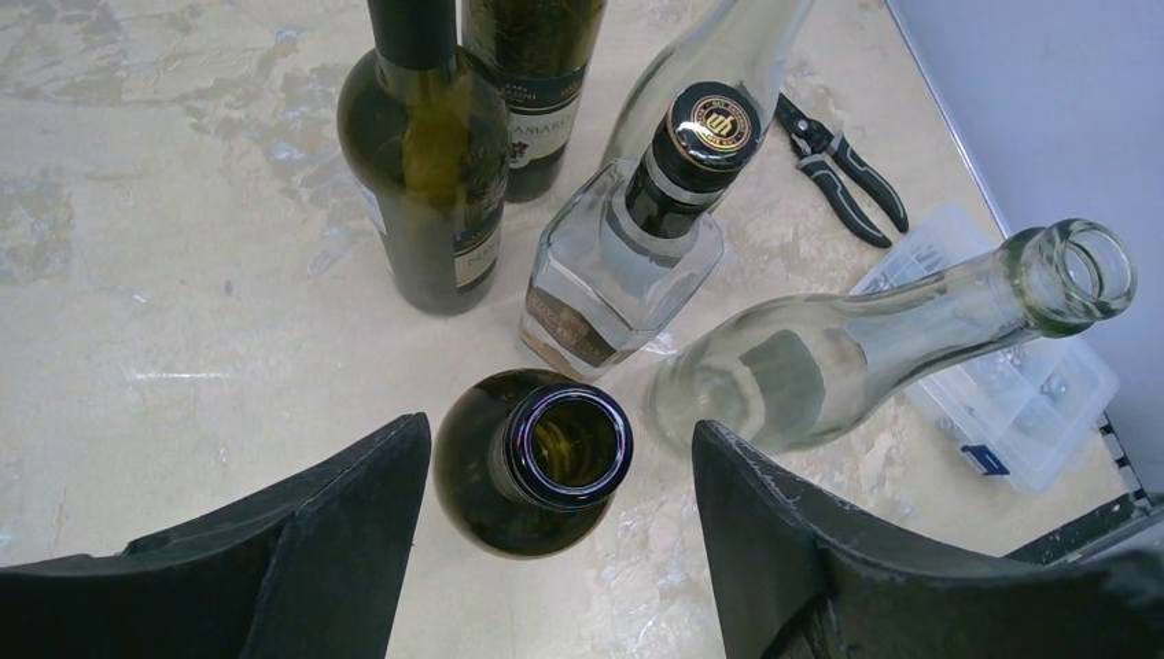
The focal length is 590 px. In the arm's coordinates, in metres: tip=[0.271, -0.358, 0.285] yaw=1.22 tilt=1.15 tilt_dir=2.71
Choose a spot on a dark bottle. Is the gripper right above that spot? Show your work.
Dark bottle: pixel (531, 37)
Where the gripper would land: (560, 430)
Offset right in the image ≈ -0.005 m
Offset up in the image ≈ 0.203 m
Image right, in the arm's axes = (cos(yaw), sin(yaw)) = (cos(1.22), sin(1.22)) = (0.344, 0.939)
Image up, in the arm's axes = (-sin(yaw), cos(yaw)) = (-0.939, 0.344)
Move = offset right × image right + offset up × image up = -0.005 × (0.344, 0.939) + 0.203 × (-0.939, 0.344) = (-0.192, 0.065) m
Goal = tip + move = (0.271, -0.358) + (-0.192, 0.065) = (0.079, -0.293) m
Distance to move = √((-0.192)² + 0.065²) = 0.203 m
Lined up (within 0.02 m)? 0.203 ≥ 0.02, so no
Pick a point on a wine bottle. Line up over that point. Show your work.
Wine bottle: pixel (789, 374)
Where the gripper would land: (560, 430)
Offset right in the image ≈ 0.117 m
Offset up in the image ≈ 0.041 m
Image right, in the arm's axes = (cos(yaw), sin(yaw)) = (cos(1.22), sin(1.22)) = (0.344, 0.939)
Image up, in the arm's axes = (-sin(yaw), cos(yaw)) = (-0.939, 0.344)
Move = offset right × image right + offset up × image up = 0.117 × (0.344, 0.939) + 0.041 × (-0.939, 0.344) = (0.002, 0.124) m
Goal = tip + move = (0.271, -0.358) + (0.002, 0.124) = (0.273, -0.234) m
Distance to move = √(0.002² + 0.124²) = 0.124 m
Lined up before the move (within 0.02 m)? 0.124 ≥ 0.02, so no
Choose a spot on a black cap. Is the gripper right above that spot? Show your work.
Black cap: pixel (409, 30)
Where the gripper would land: (560, 430)
Offset right in the image ≈ -0.050 m
Offset up in the image ≈ 0.127 m
Image right, in the arm's axes = (cos(yaw), sin(yaw)) = (cos(1.22), sin(1.22)) = (0.344, 0.939)
Image up, in the arm's axes = (-sin(yaw), cos(yaw)) = (-0.939, 0.344)
Move = offset right × image right + offset up × image up = -0.050 × (0.344, 0.939) + 0.127 × (-0.939, 0.344) = (-0.136, -0.003) m
Goal = tip + move = (0.271, -0.358) + (-0.136, -0.003) = (0.135, -0.361) m
Distance to move = √((-0.136)² + (-0.003)²) = 0.136 m
Lined up (within 0.02 m)? 0.136 ≥ 0.02, so no
